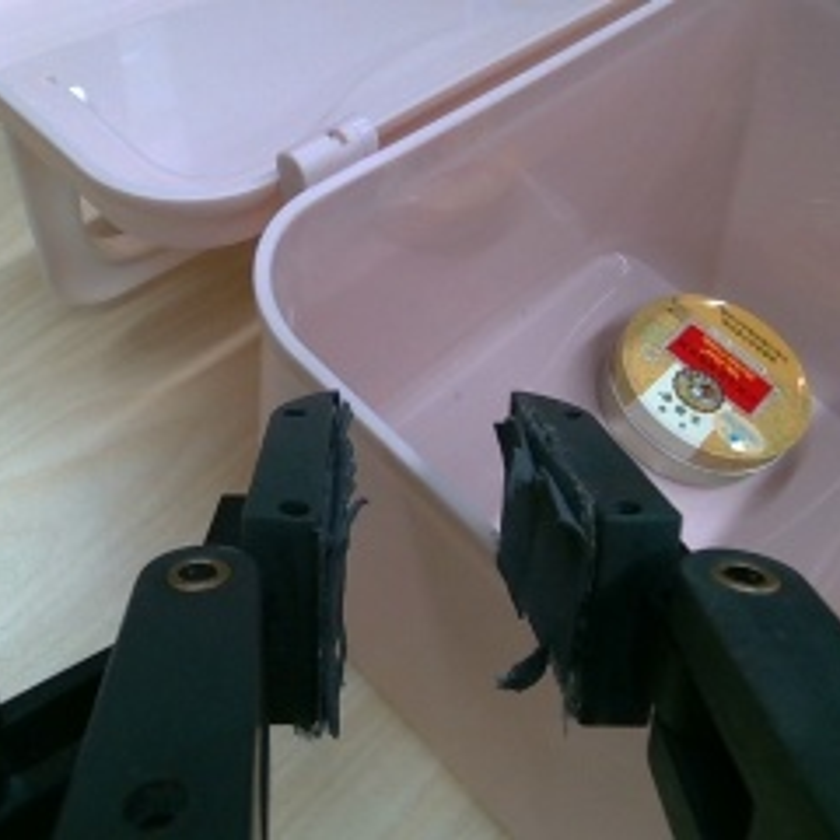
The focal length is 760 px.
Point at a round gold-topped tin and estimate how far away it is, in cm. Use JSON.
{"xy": [701, 390], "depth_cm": 26.2}
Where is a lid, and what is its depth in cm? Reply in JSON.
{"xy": [155, 92], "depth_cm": 19.9}
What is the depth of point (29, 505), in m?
0.234
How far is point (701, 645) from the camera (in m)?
0.065
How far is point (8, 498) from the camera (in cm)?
23.5
